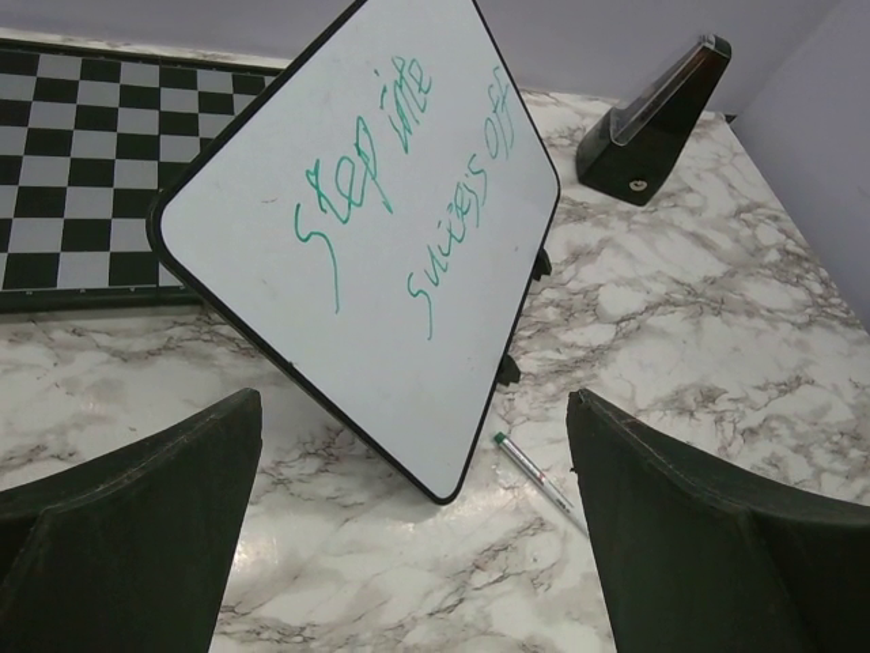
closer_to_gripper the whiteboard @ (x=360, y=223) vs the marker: The whiteboard.
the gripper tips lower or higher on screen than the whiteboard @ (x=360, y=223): Lower.
